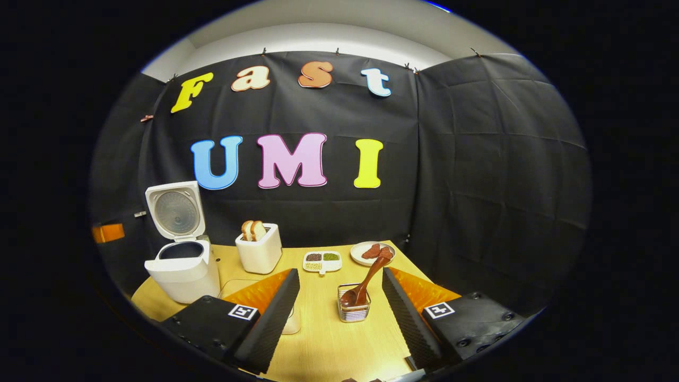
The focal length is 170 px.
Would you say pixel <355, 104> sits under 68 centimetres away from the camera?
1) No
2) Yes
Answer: 1
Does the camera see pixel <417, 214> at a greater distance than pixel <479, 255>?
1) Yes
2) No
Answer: 1
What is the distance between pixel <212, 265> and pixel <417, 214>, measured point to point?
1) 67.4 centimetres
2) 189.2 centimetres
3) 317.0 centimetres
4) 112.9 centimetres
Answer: 4
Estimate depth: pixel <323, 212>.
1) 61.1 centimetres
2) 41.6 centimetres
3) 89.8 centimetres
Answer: 3
